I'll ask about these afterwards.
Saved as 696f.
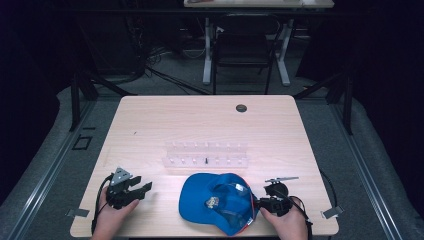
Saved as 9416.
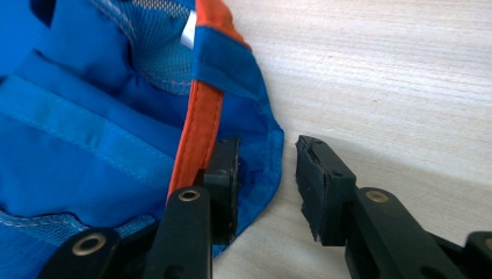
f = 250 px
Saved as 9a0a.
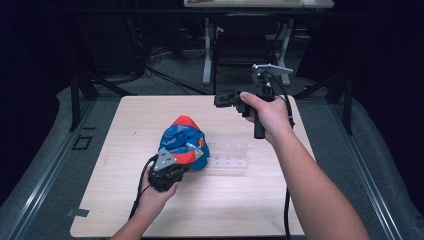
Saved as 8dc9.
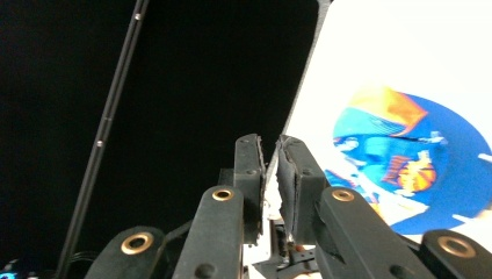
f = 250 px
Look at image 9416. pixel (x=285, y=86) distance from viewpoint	125mm.
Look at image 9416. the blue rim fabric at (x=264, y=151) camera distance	104mm.
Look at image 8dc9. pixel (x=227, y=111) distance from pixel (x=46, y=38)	723mm.
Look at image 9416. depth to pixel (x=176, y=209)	63mm.
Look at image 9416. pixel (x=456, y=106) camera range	102mm.
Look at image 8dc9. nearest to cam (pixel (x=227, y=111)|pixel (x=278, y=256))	Pixel (x=278, y=256).
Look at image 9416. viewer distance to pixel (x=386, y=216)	61mm.
